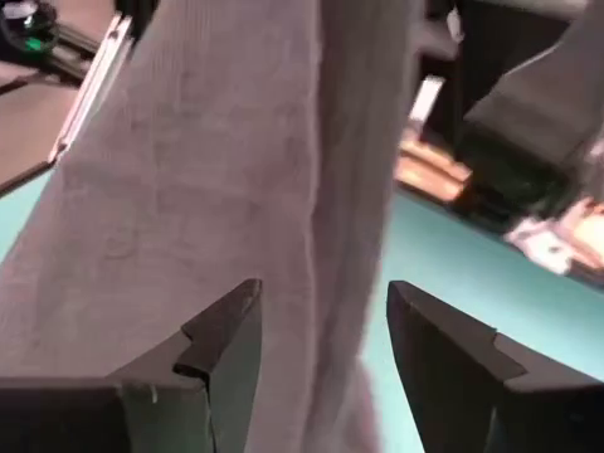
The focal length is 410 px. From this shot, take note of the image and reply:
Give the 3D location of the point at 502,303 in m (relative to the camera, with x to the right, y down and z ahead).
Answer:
(0.158, 0.061, 0.328)

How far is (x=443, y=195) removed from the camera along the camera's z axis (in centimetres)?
41.4

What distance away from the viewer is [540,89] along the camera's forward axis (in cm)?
28.5

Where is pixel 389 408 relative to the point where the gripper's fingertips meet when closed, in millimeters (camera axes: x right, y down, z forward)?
(51, 100, 159)

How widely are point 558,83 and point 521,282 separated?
6.21 inches

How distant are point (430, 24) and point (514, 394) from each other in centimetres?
66.2

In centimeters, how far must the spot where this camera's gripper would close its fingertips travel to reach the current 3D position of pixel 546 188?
26.1

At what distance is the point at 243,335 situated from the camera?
0.08 metres

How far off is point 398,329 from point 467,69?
622mm

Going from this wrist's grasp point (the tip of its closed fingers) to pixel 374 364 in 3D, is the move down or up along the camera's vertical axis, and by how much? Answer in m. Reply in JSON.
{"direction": "down", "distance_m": 0.078}

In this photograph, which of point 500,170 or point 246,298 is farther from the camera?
point 500,170

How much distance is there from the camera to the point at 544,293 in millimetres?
344

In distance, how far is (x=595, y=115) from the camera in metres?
0.28

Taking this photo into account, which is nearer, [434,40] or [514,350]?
[514,350]

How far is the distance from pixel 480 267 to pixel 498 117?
0.409ft

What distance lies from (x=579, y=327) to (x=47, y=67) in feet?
1.97

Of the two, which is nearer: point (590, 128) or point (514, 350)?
point (514, 350)

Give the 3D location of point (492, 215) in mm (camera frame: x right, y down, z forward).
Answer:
(162, -9, 355)

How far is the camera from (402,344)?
95 mm

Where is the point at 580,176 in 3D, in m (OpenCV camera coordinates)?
(0.193, -0.034, 0.290)

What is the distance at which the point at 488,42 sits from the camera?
0.59 m

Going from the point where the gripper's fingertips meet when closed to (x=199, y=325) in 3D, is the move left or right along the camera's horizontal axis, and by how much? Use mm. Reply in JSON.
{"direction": "left", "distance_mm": 25}

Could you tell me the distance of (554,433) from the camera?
0.167 ft

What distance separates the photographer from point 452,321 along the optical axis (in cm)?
8.0

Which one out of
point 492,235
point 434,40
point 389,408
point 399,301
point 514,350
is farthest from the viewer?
point 434,40

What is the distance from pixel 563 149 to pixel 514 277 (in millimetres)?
115

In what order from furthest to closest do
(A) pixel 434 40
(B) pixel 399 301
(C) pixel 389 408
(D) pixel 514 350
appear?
1. (A) pixel 434 40
2. (C) pixel 389 408
3. (B) pixel 399 301
4. (D) pixel 514 350
